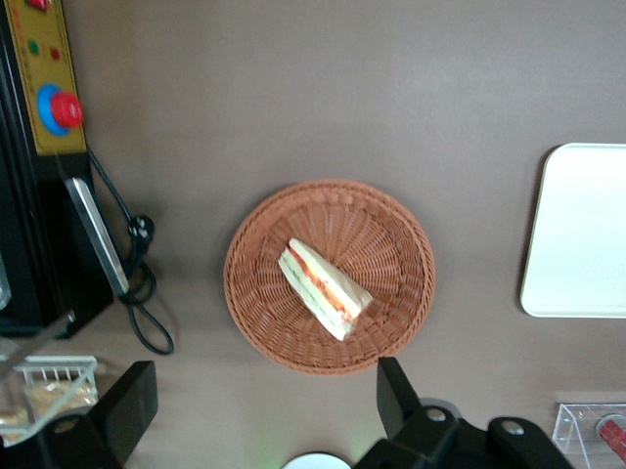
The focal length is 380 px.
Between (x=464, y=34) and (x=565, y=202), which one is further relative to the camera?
(x=565, y=202)

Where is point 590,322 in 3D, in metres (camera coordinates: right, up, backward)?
(0.441, -0.134, -0.605)

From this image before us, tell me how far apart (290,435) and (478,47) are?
67.1 centimetres

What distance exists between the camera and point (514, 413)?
0.652 metres

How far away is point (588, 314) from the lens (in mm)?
596

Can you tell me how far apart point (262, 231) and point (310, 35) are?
0.265 m

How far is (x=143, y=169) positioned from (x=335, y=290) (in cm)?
32.0

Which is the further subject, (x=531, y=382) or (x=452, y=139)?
(x=531, y=382)

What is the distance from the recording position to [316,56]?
1.628ft

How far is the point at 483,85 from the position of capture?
1.663 feet

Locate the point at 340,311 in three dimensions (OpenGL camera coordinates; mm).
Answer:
(31, -88, -467)

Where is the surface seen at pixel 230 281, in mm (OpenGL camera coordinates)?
(-118, -59, -525)

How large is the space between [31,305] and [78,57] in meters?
0.322

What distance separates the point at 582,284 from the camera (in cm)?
58.5

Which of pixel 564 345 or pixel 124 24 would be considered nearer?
pixel 124 24

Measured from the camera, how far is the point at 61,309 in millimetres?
463

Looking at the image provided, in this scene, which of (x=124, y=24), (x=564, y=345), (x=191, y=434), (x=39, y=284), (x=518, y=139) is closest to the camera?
(x=39, y=284)

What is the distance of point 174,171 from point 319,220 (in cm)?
21.7

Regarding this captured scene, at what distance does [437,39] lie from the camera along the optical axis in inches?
19.34

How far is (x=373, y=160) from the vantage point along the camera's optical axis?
0.534 m

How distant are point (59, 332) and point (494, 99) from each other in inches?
24.93

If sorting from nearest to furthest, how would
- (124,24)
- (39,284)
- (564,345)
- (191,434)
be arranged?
1. (39,284)
2. (124,24)
3. (564,345)
4. (191,434)

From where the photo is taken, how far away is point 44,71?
435mm
